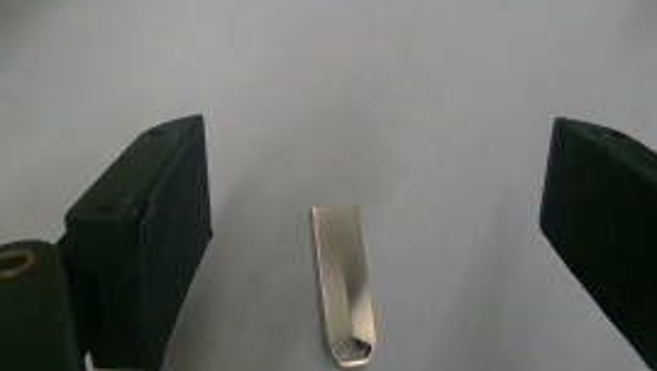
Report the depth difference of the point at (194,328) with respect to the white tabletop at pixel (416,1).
-4.2 centimetres.

